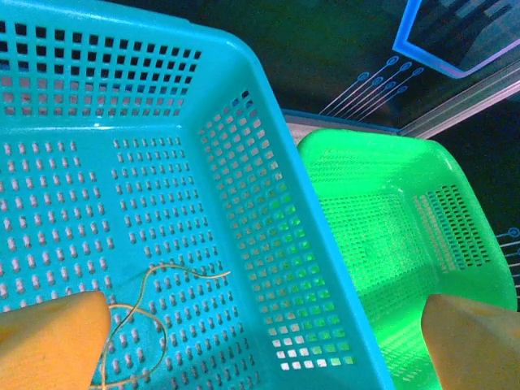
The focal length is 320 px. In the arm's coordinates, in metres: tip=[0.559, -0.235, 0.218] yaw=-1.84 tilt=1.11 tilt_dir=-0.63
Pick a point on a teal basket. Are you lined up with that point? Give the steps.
Teal basket: pixel (149, 153)
Spot straight below the gripper: (113, 346)
Offset right in the image ~ -0.008 m, ignoring height (the point only appears right of the landing spot because of the viewpoint)
Offset up in the image ~ 0.170 m
Image right, in the arm's axes = (cos(yaw), sin(yaw)) = (cos(-1.84), sin(-1.84)) = (-0.266, -0.964)
Image up, in the arm's axes = (-sin(yaw), cos(yaw)) = (0.964, -0.266)
Move = offset right * image right + offset up * image up = -0.008 * (-0.266, -0.964) + 0.170 * (0.964, -0.266) = (0.166, -0.038) m
Target = tip + move = (0.559, -0.235) + (0.166, -0.038) = (0.725, -0.273) m
Distance to move = sqrt(0.166**2 + (-0.038)**2) = 0.170 m
Lined up (within 0.02 m)? 0.170 >= 0.02, so no
